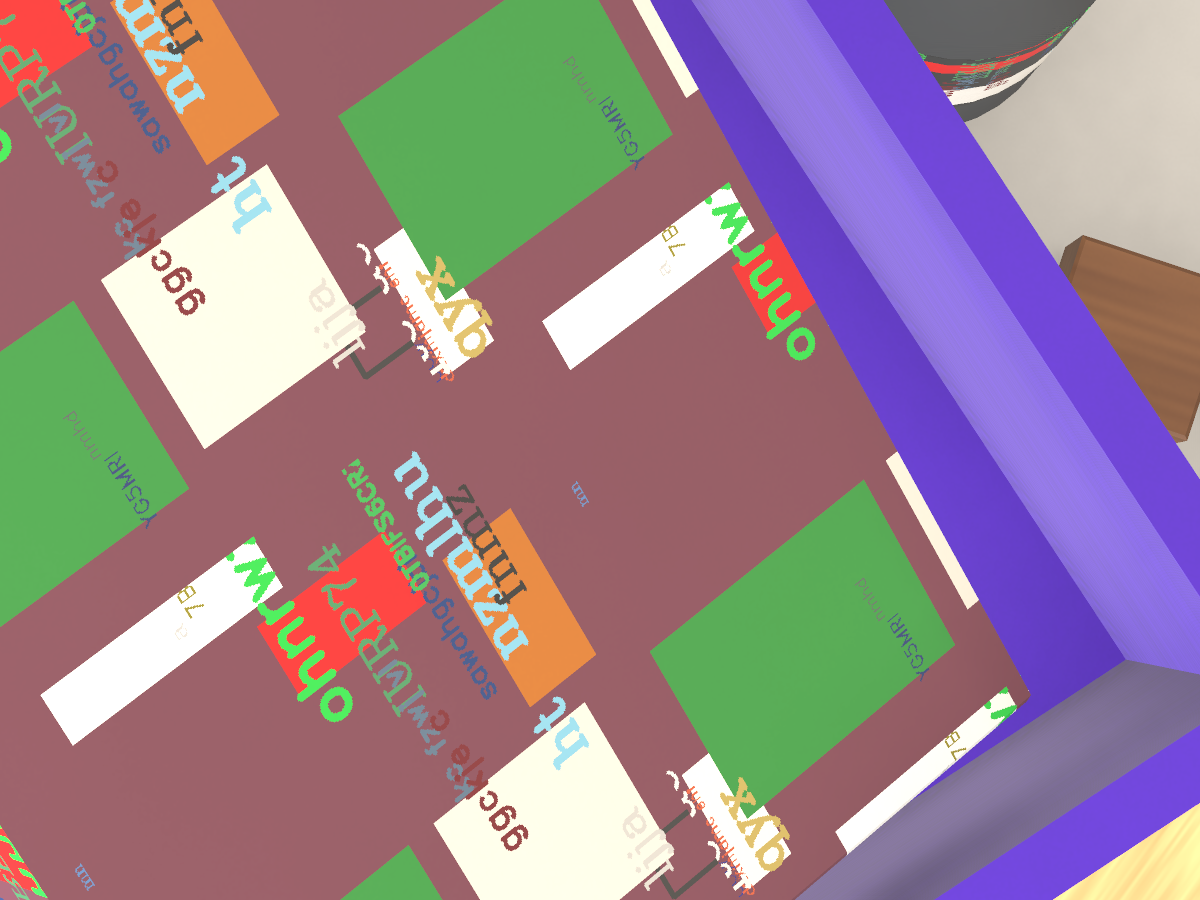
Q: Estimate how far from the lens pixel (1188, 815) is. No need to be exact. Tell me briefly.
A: Around 141 cm.
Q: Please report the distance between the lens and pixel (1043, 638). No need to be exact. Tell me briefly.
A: 81 cm, roughly.
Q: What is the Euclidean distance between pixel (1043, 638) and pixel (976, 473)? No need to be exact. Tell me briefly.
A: ~4 cm
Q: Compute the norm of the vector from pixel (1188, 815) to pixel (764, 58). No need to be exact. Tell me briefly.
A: Just about 71 cm.
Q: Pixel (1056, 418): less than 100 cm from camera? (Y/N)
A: Y
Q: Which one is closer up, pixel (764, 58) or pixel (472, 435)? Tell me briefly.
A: pixel (472, 435)
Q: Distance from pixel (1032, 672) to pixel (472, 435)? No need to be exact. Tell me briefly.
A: Roughly 23 cm in a straight line.
